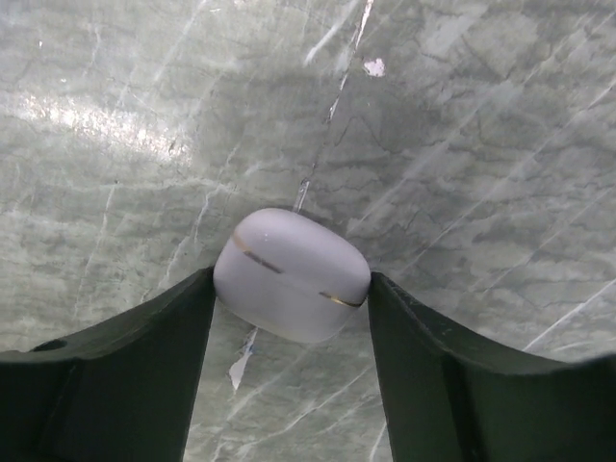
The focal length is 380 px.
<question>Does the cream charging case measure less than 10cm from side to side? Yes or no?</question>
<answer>Yes.</answer>
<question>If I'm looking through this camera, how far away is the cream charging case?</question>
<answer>12.7cm.</answer>
